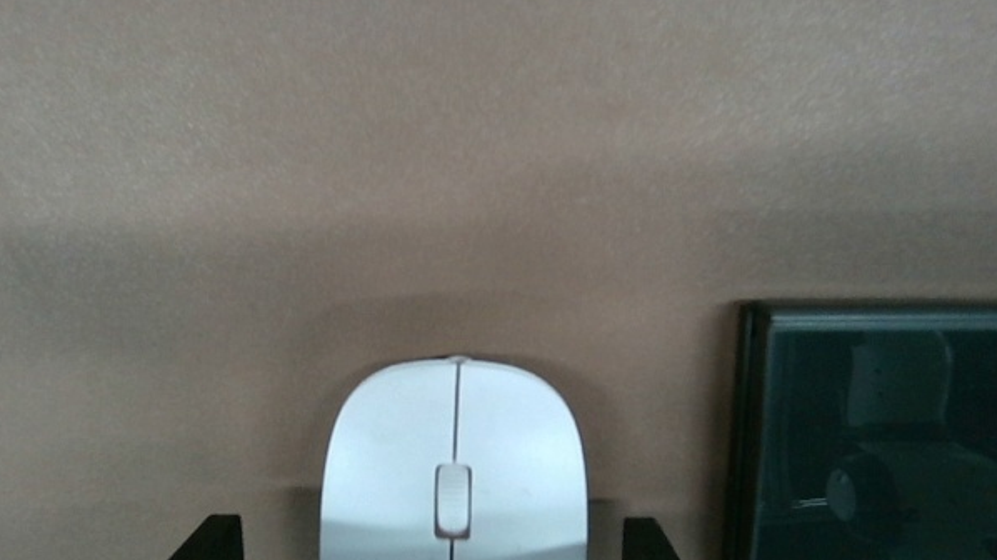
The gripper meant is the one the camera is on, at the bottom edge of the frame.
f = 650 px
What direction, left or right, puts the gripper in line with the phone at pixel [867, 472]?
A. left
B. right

B

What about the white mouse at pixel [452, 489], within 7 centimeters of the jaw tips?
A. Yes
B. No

A

